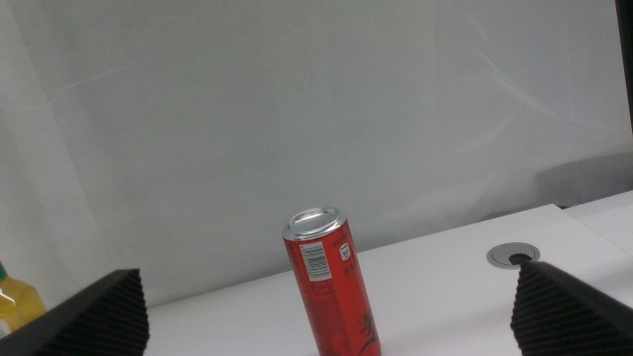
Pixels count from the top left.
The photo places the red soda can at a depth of 0.34 metres.
